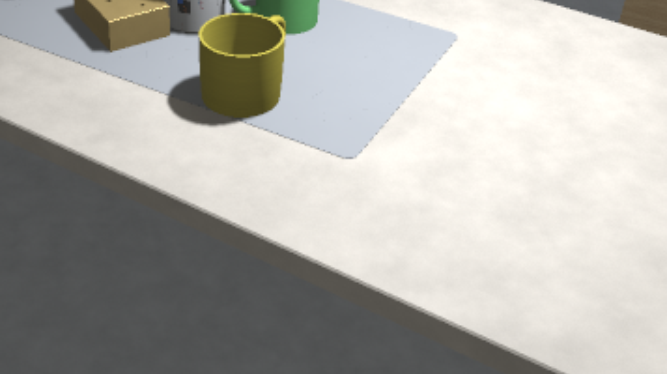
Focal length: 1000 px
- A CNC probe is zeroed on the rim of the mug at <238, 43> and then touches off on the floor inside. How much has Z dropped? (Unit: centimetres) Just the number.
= 6.6
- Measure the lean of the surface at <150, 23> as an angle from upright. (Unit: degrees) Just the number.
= 0
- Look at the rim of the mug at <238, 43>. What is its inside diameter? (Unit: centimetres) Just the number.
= 8.0
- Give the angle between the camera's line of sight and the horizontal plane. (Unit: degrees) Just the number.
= 39
